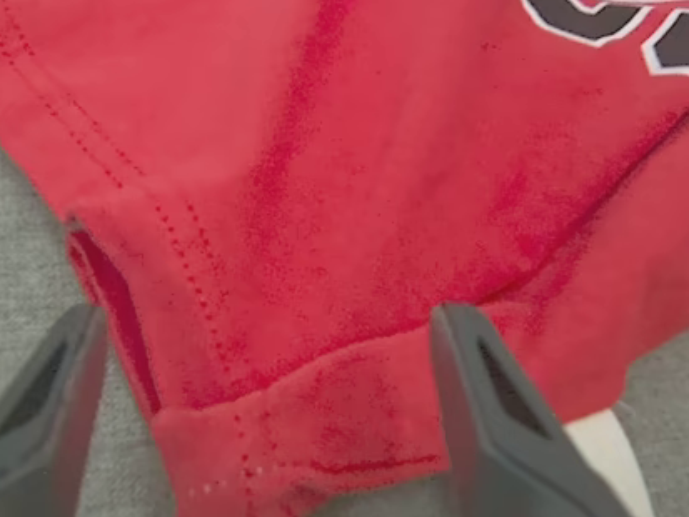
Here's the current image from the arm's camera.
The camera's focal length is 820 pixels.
Question: Give the depth of the spot at pixel (135,417) relative to the camera.
Answer: 0.135 m.

Question: Distance of the spot at pixel (39,244) from the lens?
Answer: 0.147 m.

Question: Please compute the straight-line distance between the spot at pixel (601,150) and the spot at pixel (342,362).
Answer: 0.077 m.

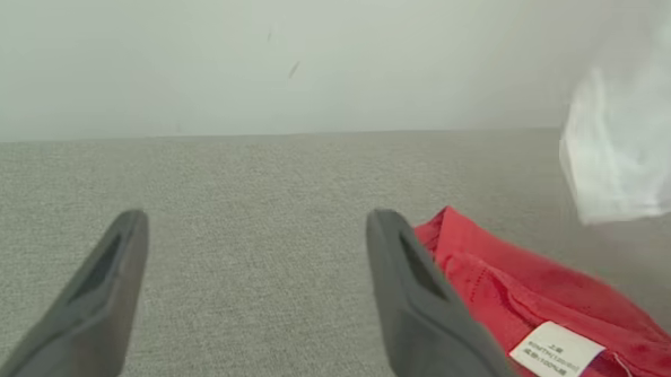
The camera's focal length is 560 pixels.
Question: Give the depth of the spot at pixel (294,53) relative to the camera.
Answer: 0.547 m.

Question: Distance of the spot at pixel (216,133) from the lens?
Answer: 0.555 m.

Question: Please compute the straight-line distance between the spot at pixel (294,53) and the spot at pixel (89,294).
Answer: 0.490 m.

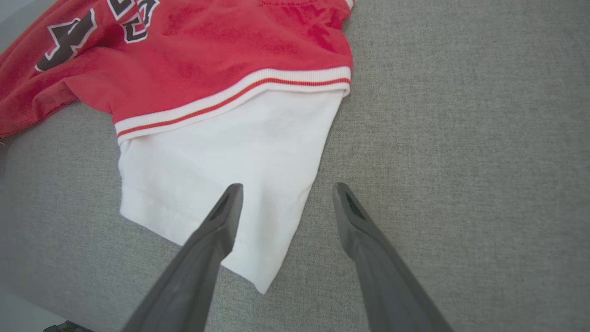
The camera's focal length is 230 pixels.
Question: Give the depth of the spot at pixel (74,168) relative to the camera.
Answer: 0.170 m.

Question: Distance of the spot at pixel (269,165) from the lens?
Answer: 0.128 m.

Question: Please compute the straight-line distance between the spot at pixel (269,165) and the spot at pixel (74,168).
Answer: 0.162 m.

